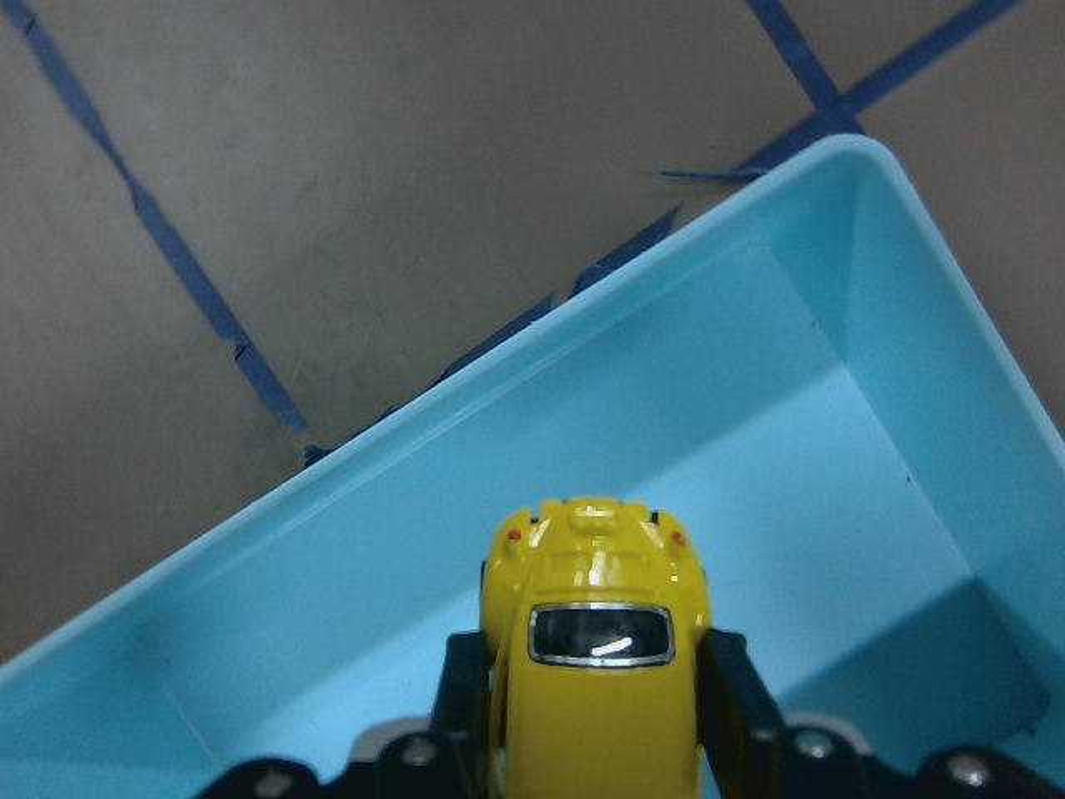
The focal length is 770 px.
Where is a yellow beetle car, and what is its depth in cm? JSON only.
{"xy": [593, 586], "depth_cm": 14.2}
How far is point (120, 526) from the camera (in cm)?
31.8
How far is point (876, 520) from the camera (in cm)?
29.0
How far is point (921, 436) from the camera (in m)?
0.261
